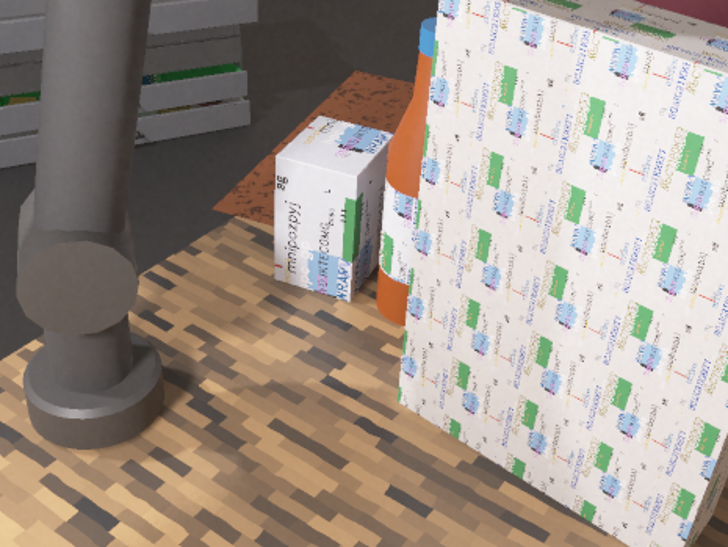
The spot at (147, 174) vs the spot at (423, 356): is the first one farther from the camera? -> Yes
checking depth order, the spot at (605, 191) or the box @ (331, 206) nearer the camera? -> spot at (605, 191)
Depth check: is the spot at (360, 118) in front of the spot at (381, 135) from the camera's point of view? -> No
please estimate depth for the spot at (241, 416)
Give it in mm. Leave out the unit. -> 630
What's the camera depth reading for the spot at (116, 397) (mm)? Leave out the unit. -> 588
